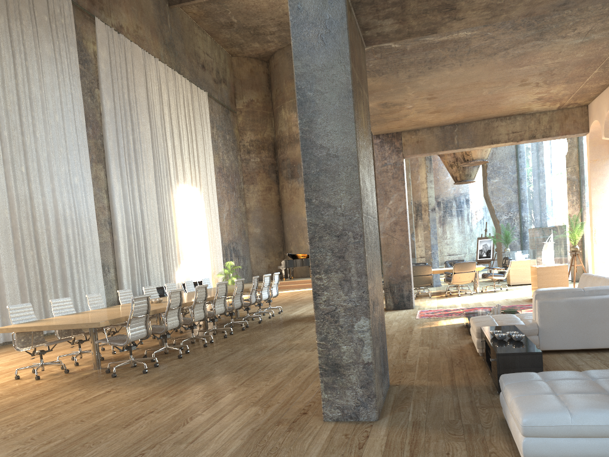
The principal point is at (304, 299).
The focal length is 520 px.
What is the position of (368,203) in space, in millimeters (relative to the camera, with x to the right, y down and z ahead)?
(539, -804, 4407)

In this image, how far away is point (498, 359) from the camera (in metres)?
4.50

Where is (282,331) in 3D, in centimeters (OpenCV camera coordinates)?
(-41, 60, 979)

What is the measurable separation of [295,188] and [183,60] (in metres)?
7.86

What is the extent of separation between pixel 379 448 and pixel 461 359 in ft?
9.37

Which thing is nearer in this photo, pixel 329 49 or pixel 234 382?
pixel 329 49

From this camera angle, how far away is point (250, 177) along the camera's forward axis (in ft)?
87.0

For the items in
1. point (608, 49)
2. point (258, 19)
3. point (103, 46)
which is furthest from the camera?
point (258, 19)

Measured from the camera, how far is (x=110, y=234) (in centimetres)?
1527

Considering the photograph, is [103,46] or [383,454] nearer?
[383,454]

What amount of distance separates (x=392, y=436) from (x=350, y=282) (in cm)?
119

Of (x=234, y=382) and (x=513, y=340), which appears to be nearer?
(x=513, y=340)

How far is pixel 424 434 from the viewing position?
375 cm

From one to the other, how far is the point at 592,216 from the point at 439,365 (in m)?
6.84

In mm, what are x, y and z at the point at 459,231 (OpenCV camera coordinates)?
(7130, -3129, 24052)

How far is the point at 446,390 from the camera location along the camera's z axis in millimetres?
4841

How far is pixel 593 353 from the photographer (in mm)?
5792

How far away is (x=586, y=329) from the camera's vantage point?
19.1ft

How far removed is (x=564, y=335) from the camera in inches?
232

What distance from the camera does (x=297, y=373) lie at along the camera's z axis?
6.08 metres

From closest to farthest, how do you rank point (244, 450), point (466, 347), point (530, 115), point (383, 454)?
point (383, 454) < point (244, 450) < point (466, 347) < point (530, 115)

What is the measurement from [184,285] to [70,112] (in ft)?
20.5

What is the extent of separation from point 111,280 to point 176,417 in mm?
11478
